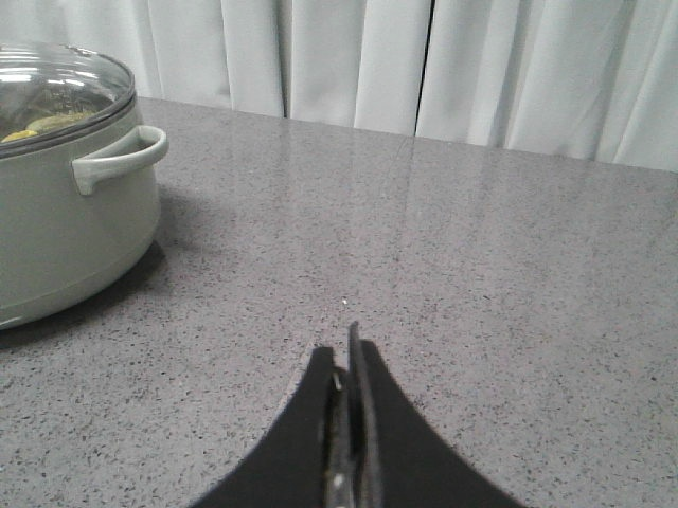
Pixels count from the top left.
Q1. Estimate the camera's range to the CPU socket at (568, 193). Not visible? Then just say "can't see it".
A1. can't see it

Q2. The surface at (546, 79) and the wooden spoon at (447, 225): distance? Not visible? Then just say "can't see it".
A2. can't see it

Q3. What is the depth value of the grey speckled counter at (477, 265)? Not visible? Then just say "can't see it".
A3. approximately 0.475 m

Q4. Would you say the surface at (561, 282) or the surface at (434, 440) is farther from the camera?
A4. the surface at (561, 282)

